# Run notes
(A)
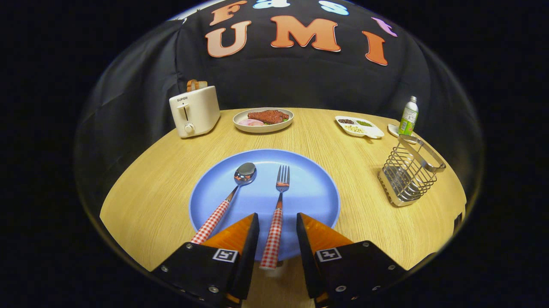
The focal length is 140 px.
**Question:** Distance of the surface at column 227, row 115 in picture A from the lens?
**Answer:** approx. 569 millimetres

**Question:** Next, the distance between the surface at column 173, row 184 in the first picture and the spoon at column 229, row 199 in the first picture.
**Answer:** approx. 158 millimetres

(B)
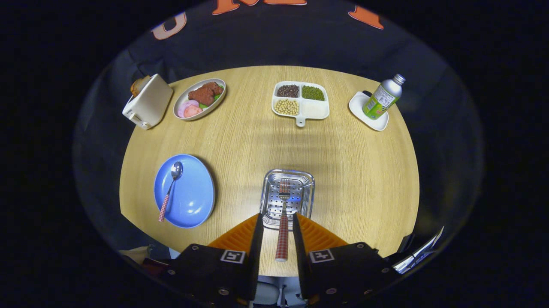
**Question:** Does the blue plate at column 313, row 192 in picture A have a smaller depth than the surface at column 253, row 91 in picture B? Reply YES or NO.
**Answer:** YES

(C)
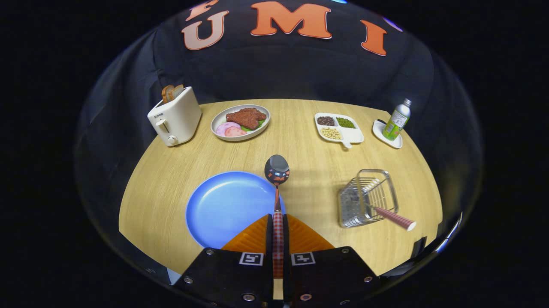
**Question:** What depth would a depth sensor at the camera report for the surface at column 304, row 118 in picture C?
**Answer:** approx. 483 millimetres

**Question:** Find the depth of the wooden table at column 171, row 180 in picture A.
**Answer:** approx. 235 millimetres

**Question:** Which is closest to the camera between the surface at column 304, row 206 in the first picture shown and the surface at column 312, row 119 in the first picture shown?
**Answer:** the surface at column 304, row 206 in the first picture shown

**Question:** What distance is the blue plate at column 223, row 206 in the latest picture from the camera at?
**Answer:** approx. 263 millimetres

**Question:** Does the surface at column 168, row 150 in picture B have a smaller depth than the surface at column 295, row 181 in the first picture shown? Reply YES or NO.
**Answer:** NO

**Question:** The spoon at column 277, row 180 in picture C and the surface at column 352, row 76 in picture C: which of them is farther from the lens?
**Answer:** the surface at column 352, row 76 in picture C

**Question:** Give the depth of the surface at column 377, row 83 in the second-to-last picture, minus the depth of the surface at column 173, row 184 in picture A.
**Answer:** 175 millimetres

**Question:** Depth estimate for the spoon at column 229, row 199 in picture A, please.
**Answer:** approx. 173 millimetres

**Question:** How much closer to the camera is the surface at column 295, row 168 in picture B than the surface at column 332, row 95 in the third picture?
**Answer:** 319 millimetres

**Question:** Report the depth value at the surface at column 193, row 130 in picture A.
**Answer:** approx. 372 millimetres

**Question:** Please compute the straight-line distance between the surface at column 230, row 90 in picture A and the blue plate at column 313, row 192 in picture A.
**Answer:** approx. 784 millimetres

